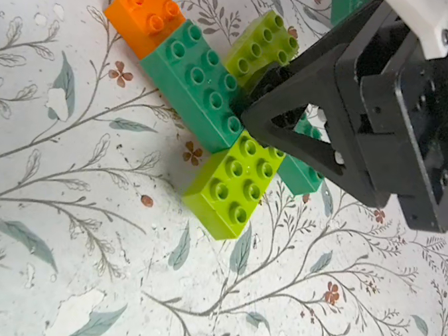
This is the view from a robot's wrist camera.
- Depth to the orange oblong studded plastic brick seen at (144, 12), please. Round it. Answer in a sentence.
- In this image, the depth of the orange oblong studded plastic brick seen at (144, 12) is roughly 10 inches.
